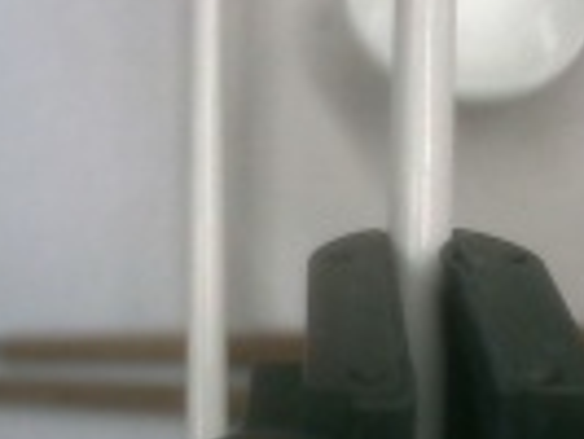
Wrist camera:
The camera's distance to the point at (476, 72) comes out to 6.1 inches.
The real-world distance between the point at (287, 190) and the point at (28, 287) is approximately 1.9 inches.
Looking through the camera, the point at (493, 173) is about 6.8 inches away.
